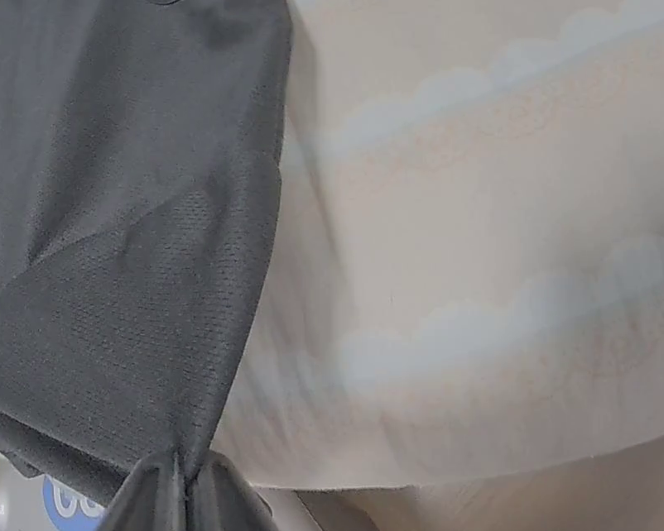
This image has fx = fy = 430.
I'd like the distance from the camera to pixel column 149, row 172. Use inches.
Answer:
6.1 inches
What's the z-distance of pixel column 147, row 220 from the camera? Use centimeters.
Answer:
14.1 centimeters
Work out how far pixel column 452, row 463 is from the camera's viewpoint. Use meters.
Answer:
0.134 meters
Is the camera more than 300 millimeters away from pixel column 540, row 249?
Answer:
nope
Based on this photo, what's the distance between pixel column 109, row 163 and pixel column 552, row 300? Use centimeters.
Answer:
17.1 centimeters
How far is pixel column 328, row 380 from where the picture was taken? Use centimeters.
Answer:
13.7 centimeters
